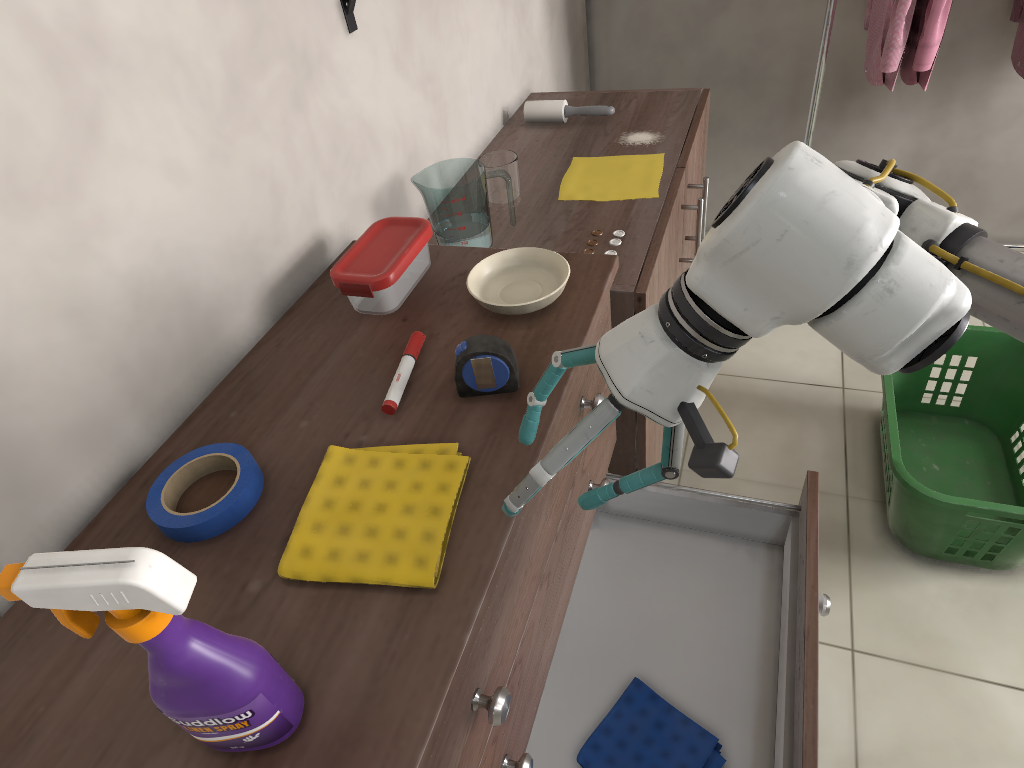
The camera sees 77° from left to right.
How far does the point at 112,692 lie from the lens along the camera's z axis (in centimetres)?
53.8

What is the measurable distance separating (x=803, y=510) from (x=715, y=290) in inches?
32.25

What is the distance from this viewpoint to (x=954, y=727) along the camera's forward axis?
3.916ft

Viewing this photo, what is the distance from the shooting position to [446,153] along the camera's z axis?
135.2cm

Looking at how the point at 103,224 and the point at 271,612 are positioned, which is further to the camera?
the point at 103,224

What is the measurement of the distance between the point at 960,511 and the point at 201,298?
141.1 centimetres

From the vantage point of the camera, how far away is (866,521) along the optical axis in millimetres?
1530

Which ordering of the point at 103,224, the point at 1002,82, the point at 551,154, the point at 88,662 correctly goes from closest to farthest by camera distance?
the point at 88,662, the point at 103,224, the point at 551,154, the point at 1002,82

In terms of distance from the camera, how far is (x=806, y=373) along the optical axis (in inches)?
75.45

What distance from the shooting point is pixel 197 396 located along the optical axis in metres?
0.805

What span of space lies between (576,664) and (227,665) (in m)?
0.749

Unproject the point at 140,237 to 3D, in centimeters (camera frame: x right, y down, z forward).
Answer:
(-40.9, -16.1, 70.3)

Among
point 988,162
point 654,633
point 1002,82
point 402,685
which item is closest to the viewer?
point 402,685

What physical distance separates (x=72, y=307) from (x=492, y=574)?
496 millimetres

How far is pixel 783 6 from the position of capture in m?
1.984

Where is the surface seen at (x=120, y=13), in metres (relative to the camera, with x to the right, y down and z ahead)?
(-0.399, -0.378, 0.651)

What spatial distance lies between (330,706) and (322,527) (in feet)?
0.553

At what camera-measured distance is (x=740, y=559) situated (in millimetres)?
1153

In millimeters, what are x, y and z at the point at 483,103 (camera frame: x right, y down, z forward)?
(-67, -656, 1495)

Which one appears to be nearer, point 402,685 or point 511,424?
point 402,685

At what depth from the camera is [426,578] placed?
561 mm

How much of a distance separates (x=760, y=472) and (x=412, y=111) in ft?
3.997

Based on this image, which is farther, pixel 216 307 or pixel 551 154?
pixel 551 154
